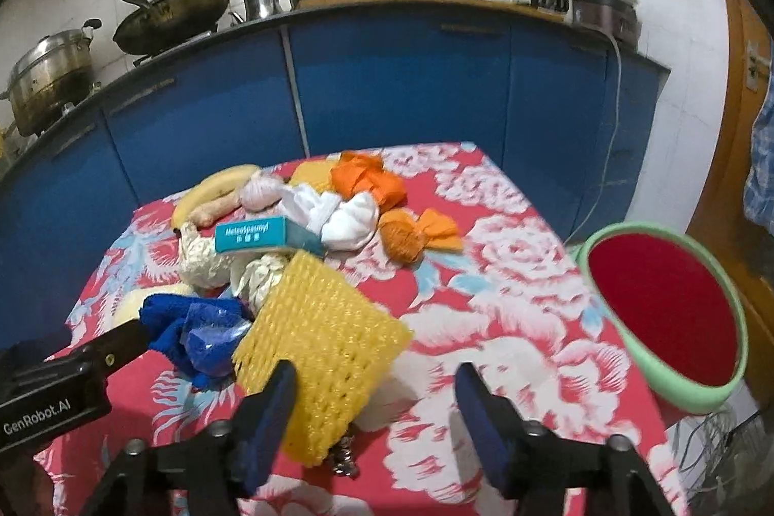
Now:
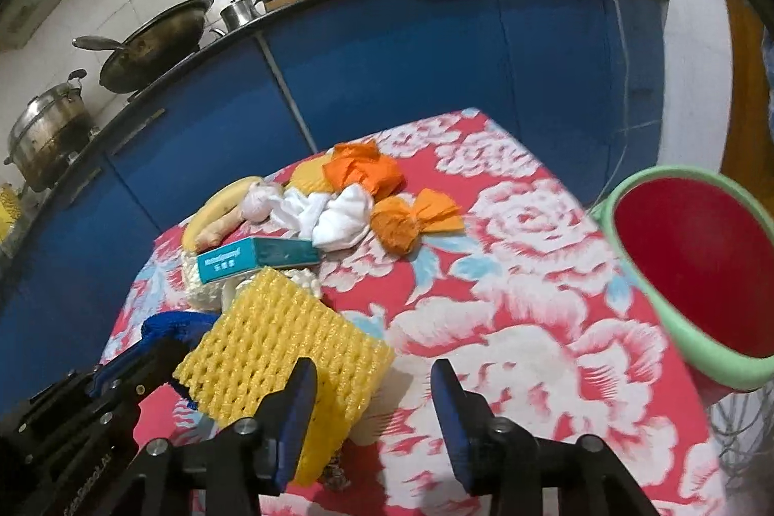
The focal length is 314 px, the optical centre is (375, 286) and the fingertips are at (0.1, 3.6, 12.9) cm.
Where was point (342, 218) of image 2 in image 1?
[351, 220]
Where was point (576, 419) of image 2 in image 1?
[558, 417]
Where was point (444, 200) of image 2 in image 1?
[446, 221]
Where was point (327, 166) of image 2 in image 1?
[336, 170]
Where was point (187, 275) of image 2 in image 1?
[185, 247]
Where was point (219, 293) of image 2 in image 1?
[221, 270]
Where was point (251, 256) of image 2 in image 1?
[280, 234]
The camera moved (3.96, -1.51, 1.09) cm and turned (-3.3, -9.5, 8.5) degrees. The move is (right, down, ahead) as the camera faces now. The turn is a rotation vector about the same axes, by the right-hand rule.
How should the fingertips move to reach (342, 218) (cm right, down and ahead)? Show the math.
Match in image 1: (351, 220)
Lens distortion: small
With the camera's turn undone = (351, 220) rotated by (3.3, 9.5, -8.5) degrees = (392, 201)
Parallax in x = 392 − 342 = 50 px
Pixels from centre = 392 − 375 = 17 px
Depth = (focal length × move right − pixels from centre × move ahead) / parallax = (314 × 3.96 − 17 × 1.09) / 50 = (1243.44 − 18.53) / 50 = 1224.91 / 50 = 24.5 cm
Right of the camera = (x − centre x) × depth / focal length = (342 − 375) × 24.5 / 314 = -2.6 cm
Down from the camera = (y − centre y) × depth / focal length = (218 − 286) × 24.5 / 314 = -5.3 cm
From the fingertips = (right, down, depth) − fingertips = (-2.6, -5.3, 24.5) − (0.1, 3.6, 12.9) = (-2.7, -8.9, 11.6) cm
Between the fingers? no
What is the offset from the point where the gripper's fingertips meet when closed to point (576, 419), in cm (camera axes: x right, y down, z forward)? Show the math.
Match in image 1: (558, 417)
Lens distortion: too large to triangulate
Depth ≈ 11.6 cm
Right of the camera ≈ 9.6 cm
Down from the camera ≈ 6.3 cm
From the fingertips = (right, down, depth) − fingertips = (9.6, 6.3, 11.6) − (0.1, 3.6, 12.9) = (9.5, 2.7, -1.3) cm
Between the fingers? no
